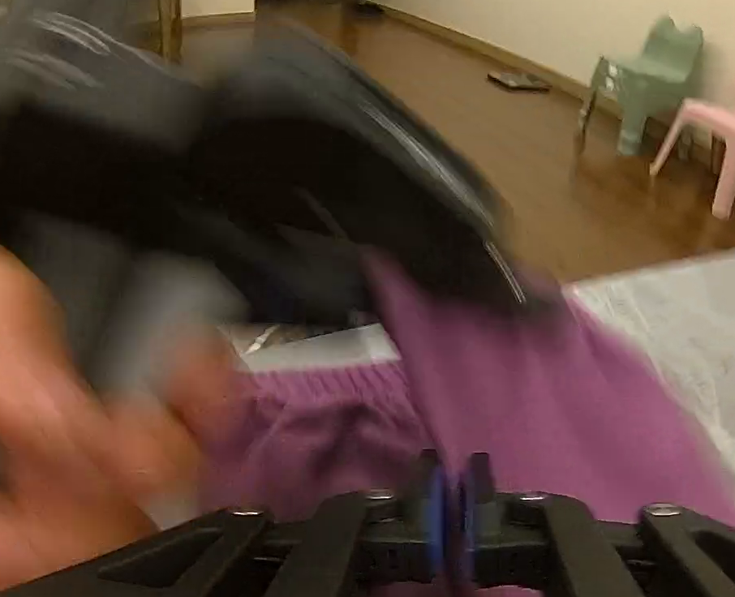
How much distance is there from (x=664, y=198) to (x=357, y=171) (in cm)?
196.1

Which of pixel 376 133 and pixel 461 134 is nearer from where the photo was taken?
pixel 376 133

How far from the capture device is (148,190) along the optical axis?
0.410ft

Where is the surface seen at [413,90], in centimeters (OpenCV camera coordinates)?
(18.8, -95.1, 265.7)

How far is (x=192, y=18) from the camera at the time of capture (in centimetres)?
395.5

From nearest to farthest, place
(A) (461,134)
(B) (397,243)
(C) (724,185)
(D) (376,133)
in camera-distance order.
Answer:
(D) (376,133)
(B) (397,243)
(C) (724,185)
(A) (461,134)

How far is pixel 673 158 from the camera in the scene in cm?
212.4

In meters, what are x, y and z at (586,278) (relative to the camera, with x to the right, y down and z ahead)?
(0.516, -0.050, 1.374)

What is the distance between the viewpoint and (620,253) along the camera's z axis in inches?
58.07

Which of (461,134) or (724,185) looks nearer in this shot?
(724,185)

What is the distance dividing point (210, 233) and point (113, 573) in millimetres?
86

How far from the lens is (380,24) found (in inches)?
163.10

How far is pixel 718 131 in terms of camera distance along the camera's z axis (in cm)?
168.8

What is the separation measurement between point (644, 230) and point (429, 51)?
89.06 inches

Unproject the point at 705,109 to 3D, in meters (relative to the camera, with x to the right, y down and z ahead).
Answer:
(1.127, -0.666, 1.769)

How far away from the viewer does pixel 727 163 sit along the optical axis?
1.669 m

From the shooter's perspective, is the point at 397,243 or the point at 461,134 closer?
the point at 397,243

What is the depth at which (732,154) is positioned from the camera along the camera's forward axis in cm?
165.4

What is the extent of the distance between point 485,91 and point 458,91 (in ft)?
0.445

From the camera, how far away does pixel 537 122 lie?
93.00 inches

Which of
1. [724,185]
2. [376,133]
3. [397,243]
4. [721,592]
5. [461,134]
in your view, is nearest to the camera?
[721,592]

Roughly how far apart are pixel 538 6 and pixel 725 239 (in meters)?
1.899

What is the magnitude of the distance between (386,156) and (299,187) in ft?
0.068
